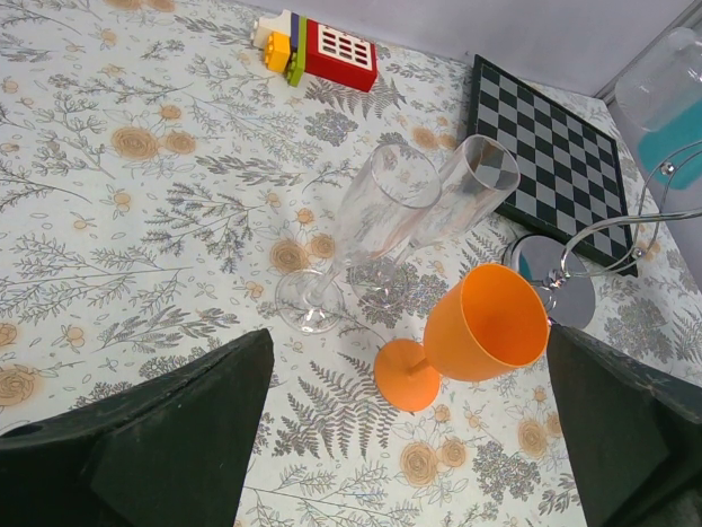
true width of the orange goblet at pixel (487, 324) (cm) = 6.7
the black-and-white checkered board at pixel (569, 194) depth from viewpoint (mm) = 739
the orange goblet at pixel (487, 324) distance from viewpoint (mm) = 421
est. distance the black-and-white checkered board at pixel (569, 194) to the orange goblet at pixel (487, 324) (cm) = 39.8
